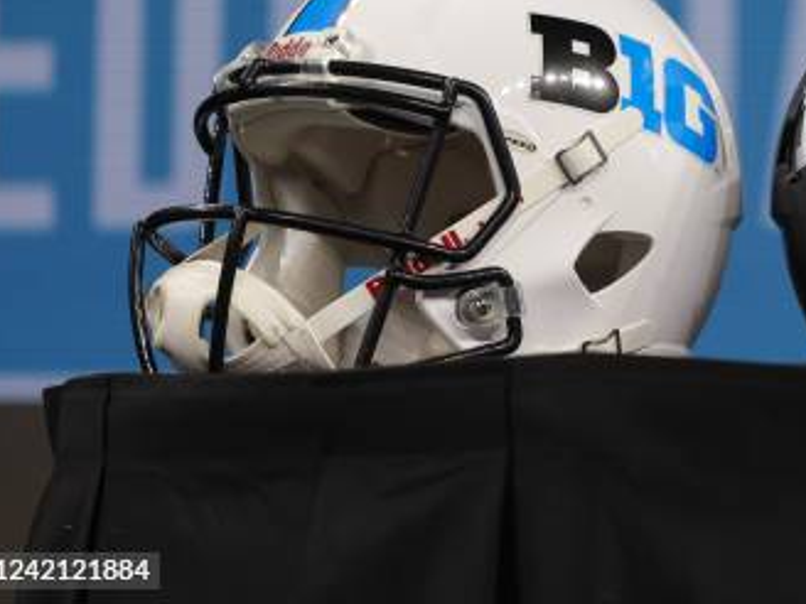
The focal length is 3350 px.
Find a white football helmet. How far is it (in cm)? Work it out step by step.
Location: (450, 173)
Endpoints: (131, 256), (721, 104)
Size in the image = √((721 − 131)² + (256 − 104)²) = 609 px
Real size ≈ 32.5 cm
Distance from the camera = focal length × real size ÷ size in the image = 3350 × 32.5 ÷ 609 = 178.8 cm
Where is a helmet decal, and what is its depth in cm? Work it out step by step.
Location: (603, 89)
Endpoints: (532, 30), (718, 128)
Size in the image = √((718 − 532)² + (128 − 30)²) = 210 px
Real size ≈ 11.4 cm
Distance from the camera = focal length × real size ÷ size in the image = 3350 × 11.4 ÷ 210 = 181.9 cm
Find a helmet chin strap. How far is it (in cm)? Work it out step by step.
Location: (318, 330)
Endpoints: (156, 344), (637, 133)
Size in the image = √((637 − 156)² + (344 − 133)²) = 525 px
Real size ≈ 27.2 cm
Distance from the camera = focal length × real size ÷ size in the image = 3350 × 27.2 ÷ 525 = 173.6 cm
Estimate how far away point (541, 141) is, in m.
1.77
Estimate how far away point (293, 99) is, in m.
1.76
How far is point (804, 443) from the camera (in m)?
1.53
